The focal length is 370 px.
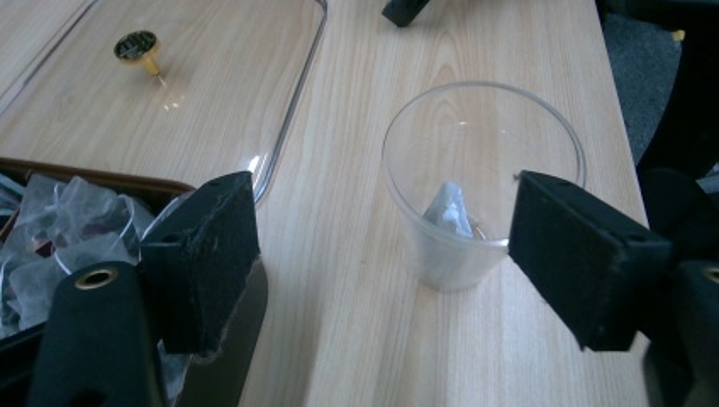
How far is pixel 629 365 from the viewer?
0.585 ft

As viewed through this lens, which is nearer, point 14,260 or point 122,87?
point 14,260

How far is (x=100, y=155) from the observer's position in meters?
0.270

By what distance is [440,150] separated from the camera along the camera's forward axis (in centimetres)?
17.2

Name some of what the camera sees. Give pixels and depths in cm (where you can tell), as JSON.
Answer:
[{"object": "clear plastic cup", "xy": [482, 180]}, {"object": "small pale tea bag", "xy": [450, 207], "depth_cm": 16.1}]

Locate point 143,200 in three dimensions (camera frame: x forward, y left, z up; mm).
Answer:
(181, 107, 1)

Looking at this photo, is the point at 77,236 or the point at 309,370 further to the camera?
the point at 309,370

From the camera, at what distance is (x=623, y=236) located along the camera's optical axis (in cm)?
6.9

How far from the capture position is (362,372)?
0.615 feet

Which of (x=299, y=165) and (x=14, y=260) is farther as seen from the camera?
(x=299, y=165)

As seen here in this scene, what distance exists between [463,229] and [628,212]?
0.128 meters

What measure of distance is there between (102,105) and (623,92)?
124.3 centimetres

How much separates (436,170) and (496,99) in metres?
0.046

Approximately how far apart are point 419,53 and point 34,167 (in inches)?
10.24

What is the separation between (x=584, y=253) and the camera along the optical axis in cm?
7.6

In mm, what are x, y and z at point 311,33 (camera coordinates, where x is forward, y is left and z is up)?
(315, 42, 147)

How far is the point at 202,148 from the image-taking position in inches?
10.45

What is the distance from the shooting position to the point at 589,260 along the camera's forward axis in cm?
7.4
